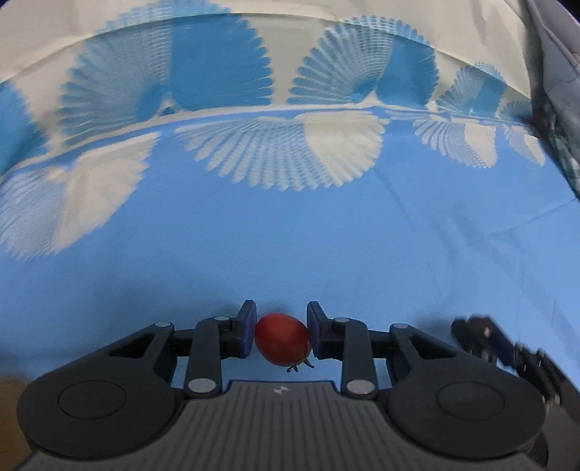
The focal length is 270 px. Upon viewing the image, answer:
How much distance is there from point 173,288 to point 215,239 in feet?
0.179

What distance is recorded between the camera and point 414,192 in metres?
0.278

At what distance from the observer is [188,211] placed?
235mm

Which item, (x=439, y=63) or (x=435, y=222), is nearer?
(x=435, y=222)

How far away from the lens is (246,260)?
0.712ft

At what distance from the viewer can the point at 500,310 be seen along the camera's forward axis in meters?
0.207

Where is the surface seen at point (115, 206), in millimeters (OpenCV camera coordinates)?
(-166, -35, 230)

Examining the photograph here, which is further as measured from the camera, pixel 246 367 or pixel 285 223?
pixel 285 223

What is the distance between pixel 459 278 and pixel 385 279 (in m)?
0.087

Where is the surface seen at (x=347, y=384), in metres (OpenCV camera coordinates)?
(0.016, 0.036, 0.060)

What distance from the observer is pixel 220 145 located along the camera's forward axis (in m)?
0.280

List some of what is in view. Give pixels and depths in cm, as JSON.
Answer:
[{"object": "small red cherry tomato", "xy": [282, 338], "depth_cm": 12.7}, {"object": "blue cloth", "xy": [290, 253], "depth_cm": 22.4}]

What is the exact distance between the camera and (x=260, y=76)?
288mm

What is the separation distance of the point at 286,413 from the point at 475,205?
347 millimetres

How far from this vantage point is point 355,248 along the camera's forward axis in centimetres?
23.3

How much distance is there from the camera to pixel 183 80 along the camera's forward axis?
0.844ft

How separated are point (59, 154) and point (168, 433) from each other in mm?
360
